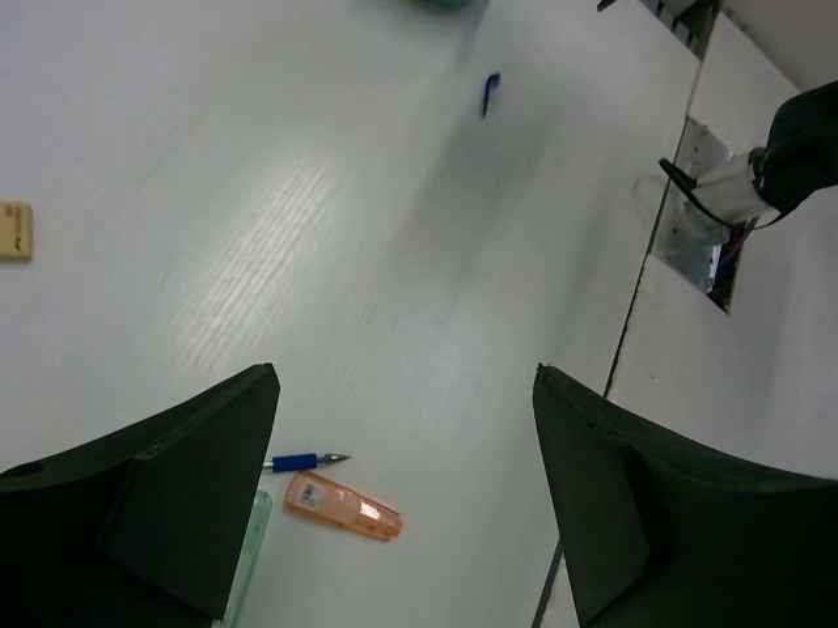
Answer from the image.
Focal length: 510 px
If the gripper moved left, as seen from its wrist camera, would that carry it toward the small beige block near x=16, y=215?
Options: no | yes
yes

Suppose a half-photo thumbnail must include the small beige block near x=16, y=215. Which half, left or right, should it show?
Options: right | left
left

